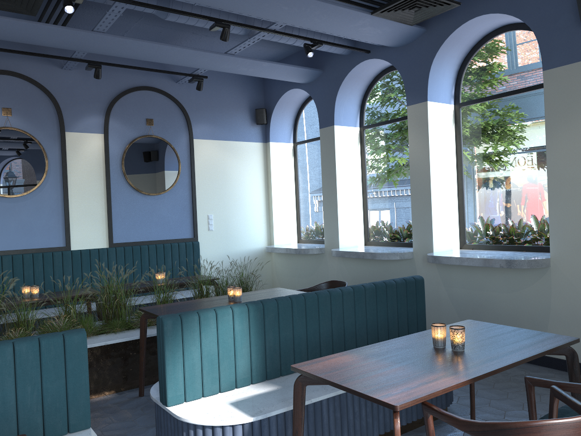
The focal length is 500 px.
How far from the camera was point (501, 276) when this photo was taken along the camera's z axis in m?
4.93

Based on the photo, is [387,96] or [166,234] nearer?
[387,96]

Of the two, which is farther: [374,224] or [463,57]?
[374,224]

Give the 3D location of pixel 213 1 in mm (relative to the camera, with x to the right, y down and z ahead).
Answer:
(-672, -1891, 4396)

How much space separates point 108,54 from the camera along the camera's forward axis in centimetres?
567

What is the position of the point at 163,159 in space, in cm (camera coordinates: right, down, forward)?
(-183, -84, 724)

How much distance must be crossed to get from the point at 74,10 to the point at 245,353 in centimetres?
323

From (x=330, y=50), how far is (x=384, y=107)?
1.07m

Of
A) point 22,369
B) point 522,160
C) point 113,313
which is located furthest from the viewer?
point 522,160

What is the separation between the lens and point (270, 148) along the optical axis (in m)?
8.20

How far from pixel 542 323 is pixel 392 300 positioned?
1.75m

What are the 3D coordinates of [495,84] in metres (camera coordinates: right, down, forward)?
(2.21, -1.45, 5.45)

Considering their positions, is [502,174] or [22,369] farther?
[502,174]

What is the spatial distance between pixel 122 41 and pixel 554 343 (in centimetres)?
496

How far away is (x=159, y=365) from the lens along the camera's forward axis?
2868 millimetres

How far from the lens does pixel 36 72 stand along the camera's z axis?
6.31 m

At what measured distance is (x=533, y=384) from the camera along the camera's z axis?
7.40 ft

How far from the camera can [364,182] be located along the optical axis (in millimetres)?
7117

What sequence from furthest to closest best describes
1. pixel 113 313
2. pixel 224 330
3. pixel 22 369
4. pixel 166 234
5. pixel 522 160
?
pixel 166 234
pixel 522 160
pixel 113 313
pixel 224 330
pixel 22 369

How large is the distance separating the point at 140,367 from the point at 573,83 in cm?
442

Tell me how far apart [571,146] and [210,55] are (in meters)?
4.01

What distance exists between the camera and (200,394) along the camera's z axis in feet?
9.54

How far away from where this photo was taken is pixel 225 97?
7857 mm
